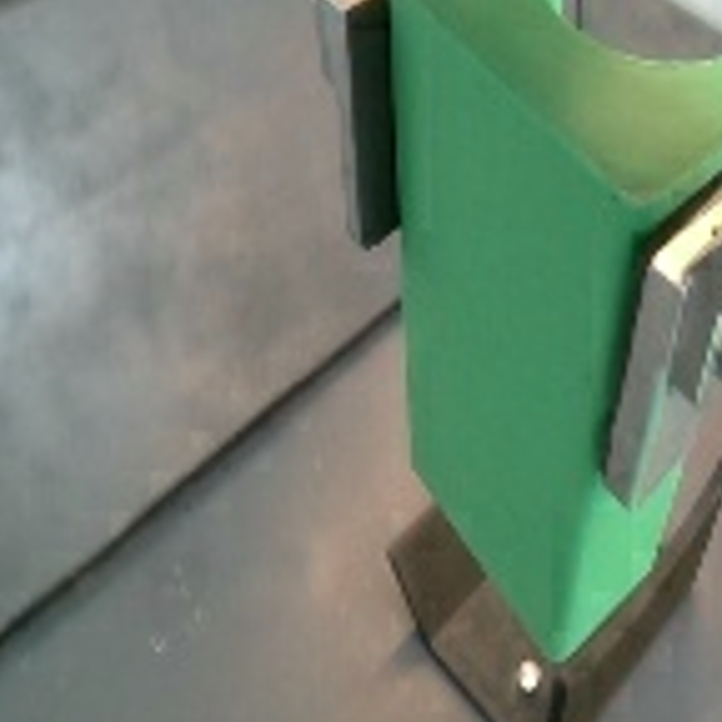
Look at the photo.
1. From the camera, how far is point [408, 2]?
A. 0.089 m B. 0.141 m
B.
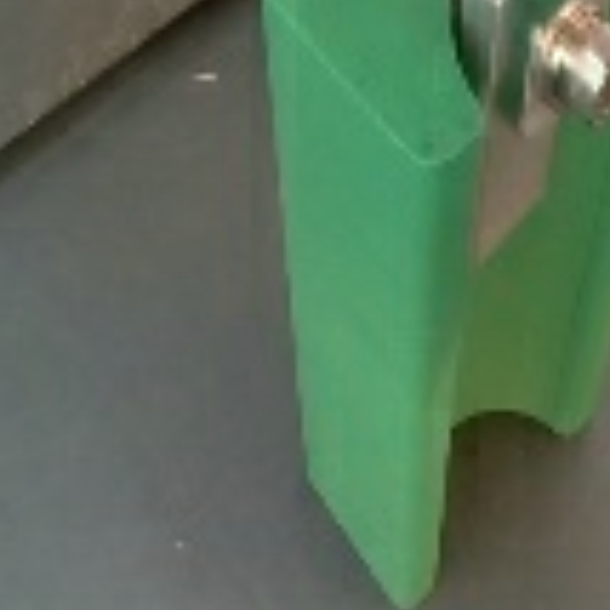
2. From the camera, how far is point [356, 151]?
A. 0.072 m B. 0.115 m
B.
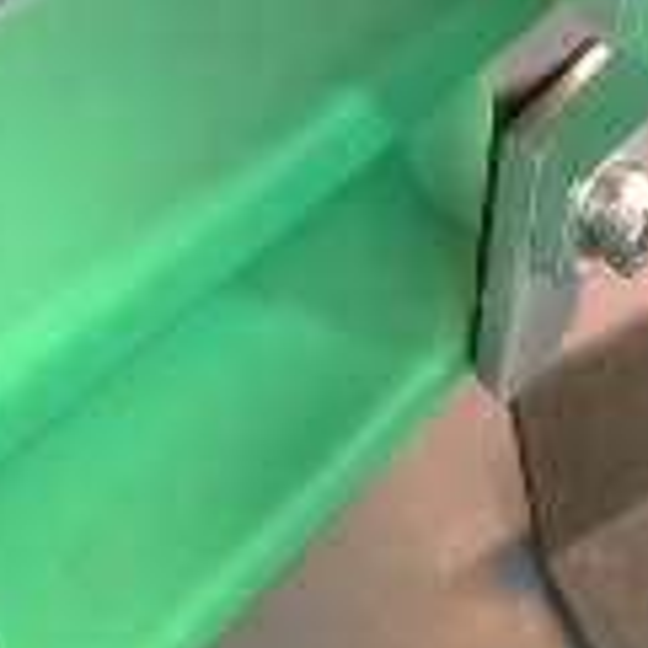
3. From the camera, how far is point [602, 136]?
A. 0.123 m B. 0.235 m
A.
